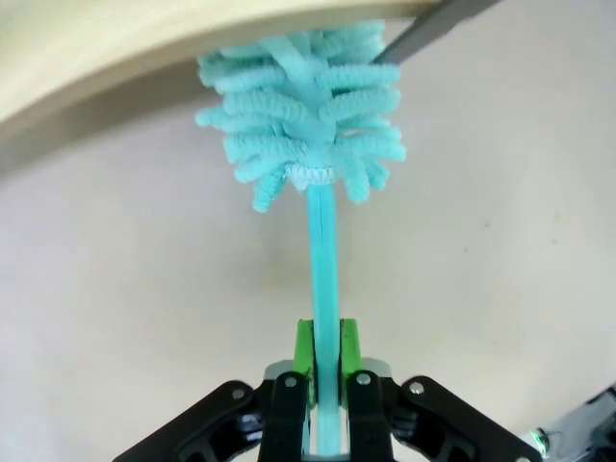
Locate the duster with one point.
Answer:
(303, 107)

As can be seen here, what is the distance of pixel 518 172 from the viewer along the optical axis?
0.702 ft

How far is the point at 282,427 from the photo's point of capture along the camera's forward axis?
84 mm

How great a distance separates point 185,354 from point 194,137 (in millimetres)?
170

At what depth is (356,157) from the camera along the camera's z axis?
115 millimetres

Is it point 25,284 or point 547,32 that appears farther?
point 25,284

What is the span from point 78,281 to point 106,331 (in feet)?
0.163

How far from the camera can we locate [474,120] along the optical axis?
0.206m

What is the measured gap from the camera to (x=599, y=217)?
21.8cm

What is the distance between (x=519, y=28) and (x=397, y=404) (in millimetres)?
255

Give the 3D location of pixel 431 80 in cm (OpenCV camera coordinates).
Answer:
(8.5, -10.4, 20.0)

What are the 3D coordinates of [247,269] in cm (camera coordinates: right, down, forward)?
(-3.7, 1.9, 24.3)

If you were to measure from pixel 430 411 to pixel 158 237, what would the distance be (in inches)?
8.38

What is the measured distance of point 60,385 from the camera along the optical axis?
293mm

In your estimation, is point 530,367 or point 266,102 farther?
point 530,367

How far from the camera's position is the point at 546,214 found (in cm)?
22.1

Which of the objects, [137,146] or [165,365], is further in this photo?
[165,365]

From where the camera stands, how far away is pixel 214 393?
0.318ft
